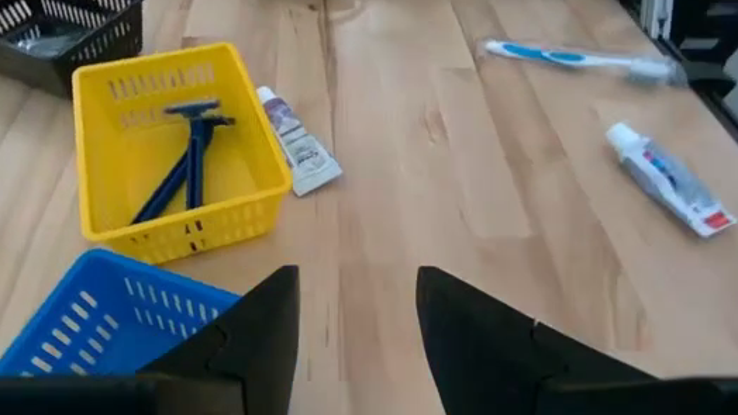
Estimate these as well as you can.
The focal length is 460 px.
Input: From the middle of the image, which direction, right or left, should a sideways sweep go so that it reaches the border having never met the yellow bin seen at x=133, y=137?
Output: right
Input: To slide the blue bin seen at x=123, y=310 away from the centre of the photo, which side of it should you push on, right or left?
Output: right
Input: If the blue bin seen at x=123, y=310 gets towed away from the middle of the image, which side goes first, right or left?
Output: left
